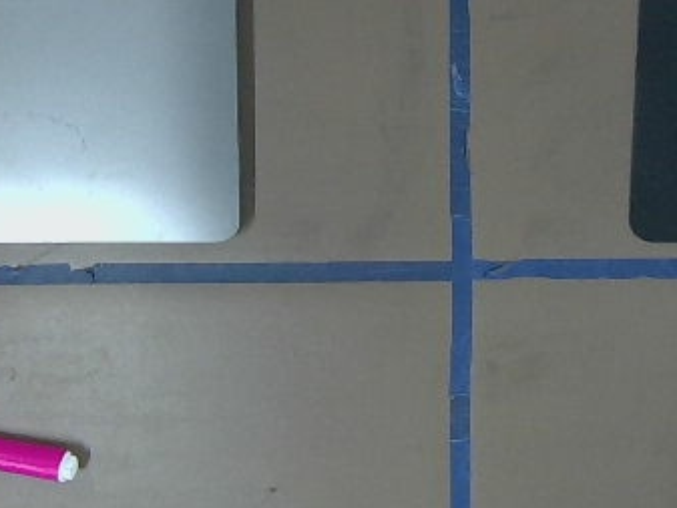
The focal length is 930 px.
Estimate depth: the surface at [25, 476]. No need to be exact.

approximately 19 in

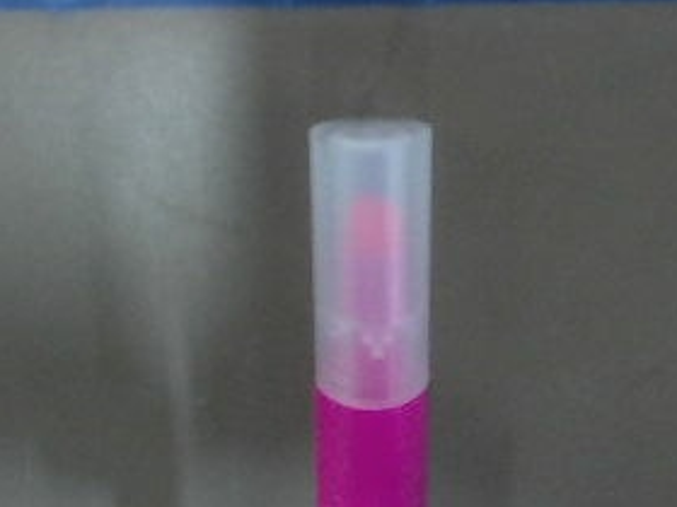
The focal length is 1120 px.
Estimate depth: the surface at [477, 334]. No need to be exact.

approximately 6 in

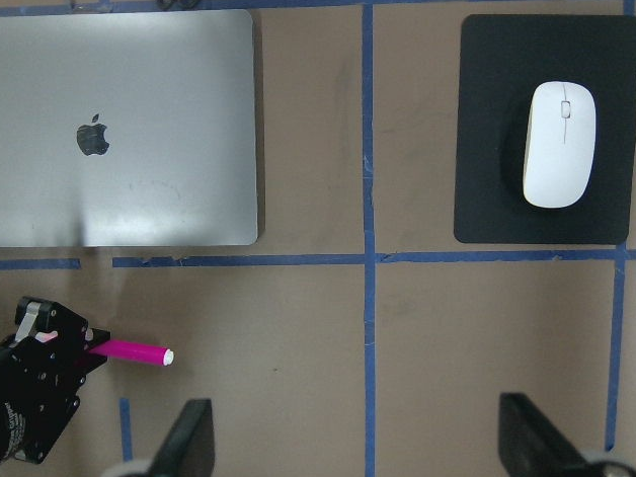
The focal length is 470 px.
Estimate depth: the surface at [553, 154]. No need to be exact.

approximately 16 in

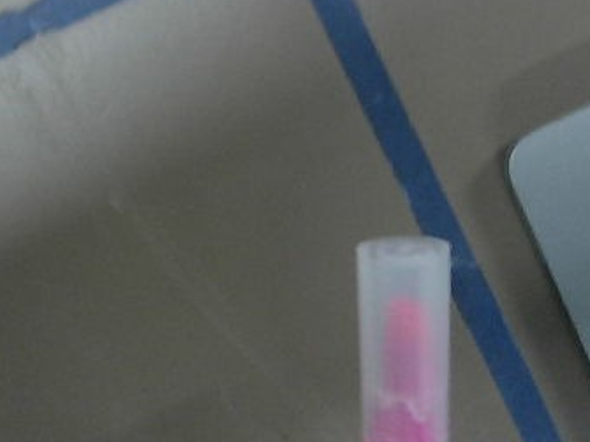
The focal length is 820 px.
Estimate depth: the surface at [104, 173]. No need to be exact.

approximately 9 in

